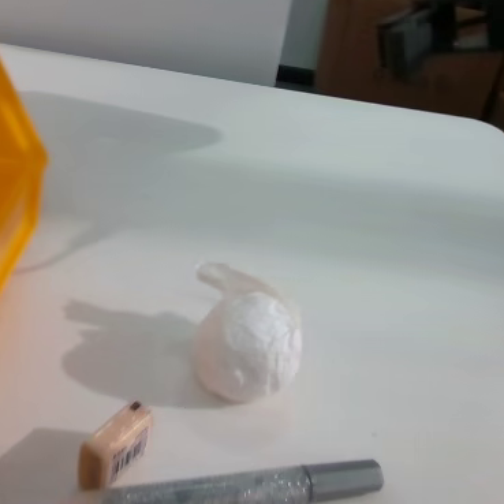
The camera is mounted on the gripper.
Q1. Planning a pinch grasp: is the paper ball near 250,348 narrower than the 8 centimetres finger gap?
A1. Yes

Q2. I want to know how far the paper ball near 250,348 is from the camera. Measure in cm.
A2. 36

